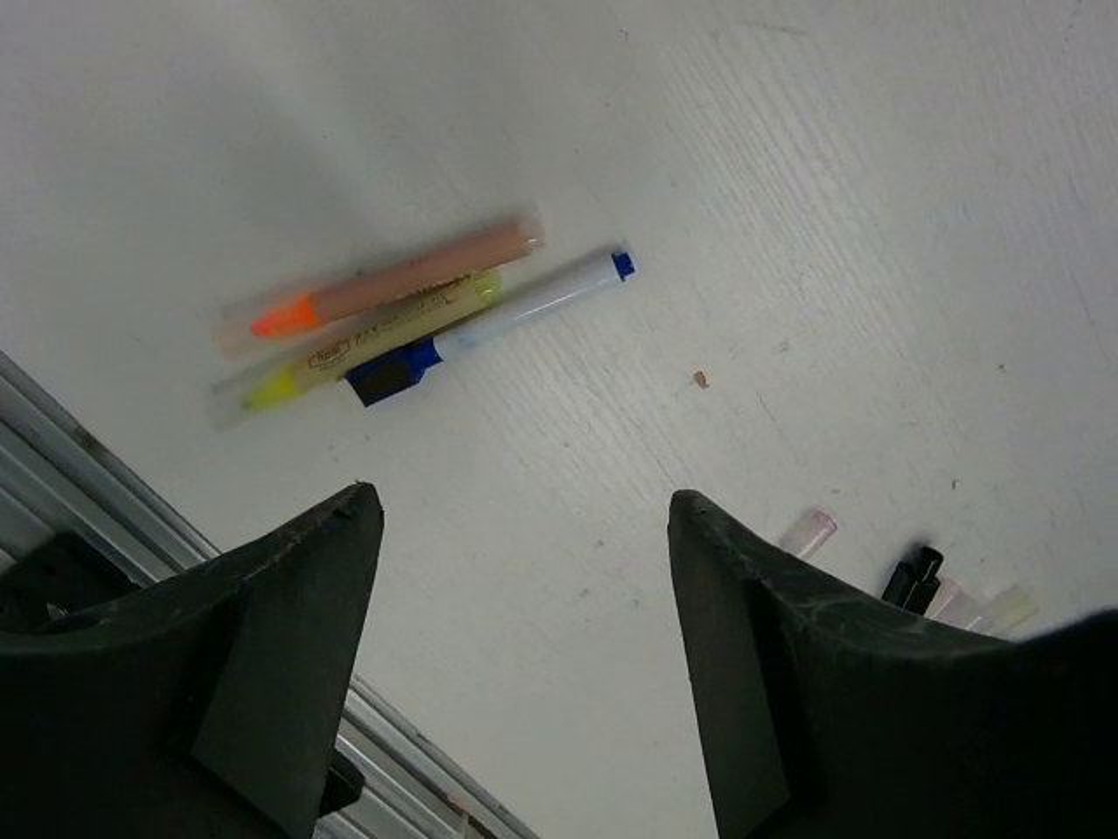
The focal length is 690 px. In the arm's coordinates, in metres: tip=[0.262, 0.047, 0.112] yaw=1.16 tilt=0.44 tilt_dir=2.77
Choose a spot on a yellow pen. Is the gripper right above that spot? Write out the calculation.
Yellow pen: at (428, 313)
Going straight down, the gripper lands at: (538, 350)
Error right in the image ≈ -0.035 m
Error up in the image ≈ 0.016 m
Image right, in the arm's axes = (cos(yaw), sin(yaw)) = (cos(1.16), sin(1.16)) = (0.399, 0.917)
Image up, in the arm's axes = (-sin(yaw), cos(yaw)) = (-0.917, 0.399)
Move = error right × image right + error up × image up = -0.035 × (0.399, 0.917) + 0.016 × (-0.917, 0.399) = (-0.029, -0.026) m
Goal = tip + move = (0.262, 0.047) + (-0.029, -0.026) = (0.233, 0.021) m
Length of the move = √((-0.029)² + (-0.026)²) = 0.039 m
Lined up (within 0.02 m)? 0.039 ≥ 0.02, so no
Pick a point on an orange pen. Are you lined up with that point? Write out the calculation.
Orange pen: at (514, 240)
Going straight down, the gripper lands at: (538, 350)
Error right in the image ≈ -0.007 m
Error up in the image ≈ 0.039 m
Image right, in the arm's axes = (cos(yaw), sin(yaw)) = (cos(1.16), sin(1.16)) = (0.399, 0.917)
Image up, in the arm's axes = (-sin(yaw), cos(yaw)) = (-0.917, 0.399)
Move = error right × image right + error up × image up = -0.007 × (0.399, 0.917) + 0.039 × (-0.917, 0.399) = (-0.039, 0.009) m
Goal = tip + move = (0.262, 0.047) + (-0.039, 0.009) = (0.223, 0.056) m
Length of the move = √((-0.039)² + 0.009²) = 0.040 m
Lined up (within 0.02 m)? 0.040 ≥ 0.02, so no
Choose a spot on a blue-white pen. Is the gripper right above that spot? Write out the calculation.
Blue-white pen: at (390, 374)
Going straight down, the gripper lands at: (538, 350)
Error right in the image ≈ -0.050 m
Error up in the image ≈ -0.005 m
Image right, in the arm's axes = (cos(yaw), sin(yaw)) = (cos(1.16), sin(1.16)) = (0.399, 0.917)
Image up, in the arm's axes = (-sin(yaw), cos(yaw)) = (-0.917, 0.399)
Move = error right × image right + error up × image up = -0.050 × (0.399, 0.917) + (-0.005) × (-0.917, 0.399) = (-0.015, -0.048) m
Goal = tip + move = (0.262, 0.047) + (-0.015, -0.048) = (0.247, -0.001) m
Length of the move = √((-0.015)² + (-0.048)²) = 0.050 m
Lined up (within 0.02 m)? 0.050 ≥ 0.02, so no
